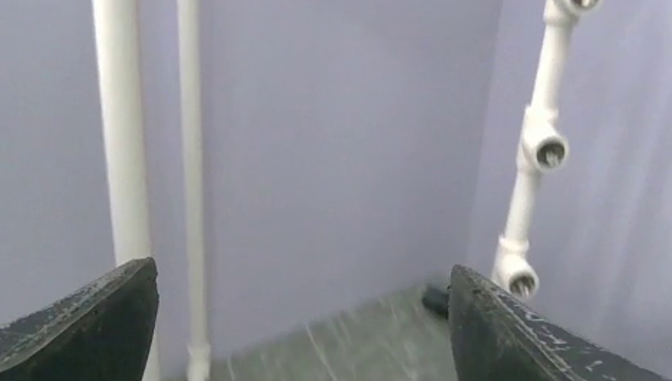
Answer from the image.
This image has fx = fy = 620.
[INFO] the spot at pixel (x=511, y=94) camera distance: 109cm
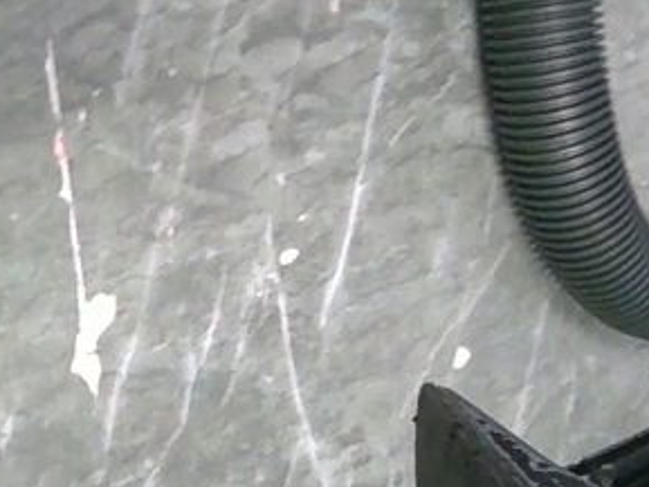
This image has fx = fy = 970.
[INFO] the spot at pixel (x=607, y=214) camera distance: 41cm
